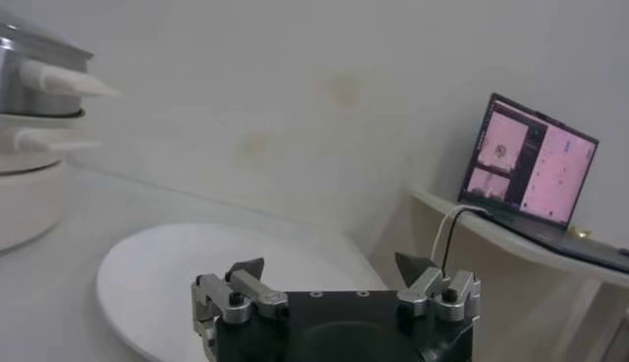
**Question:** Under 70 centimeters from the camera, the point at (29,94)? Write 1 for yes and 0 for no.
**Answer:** 1

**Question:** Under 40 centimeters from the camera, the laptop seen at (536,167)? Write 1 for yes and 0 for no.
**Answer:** 0

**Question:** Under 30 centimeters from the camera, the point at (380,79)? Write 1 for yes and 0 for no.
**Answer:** 0

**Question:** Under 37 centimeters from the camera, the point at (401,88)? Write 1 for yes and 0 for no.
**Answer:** 0

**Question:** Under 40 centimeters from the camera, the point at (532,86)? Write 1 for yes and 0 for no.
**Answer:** 0

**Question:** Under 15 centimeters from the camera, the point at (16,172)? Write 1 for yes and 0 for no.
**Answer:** 0

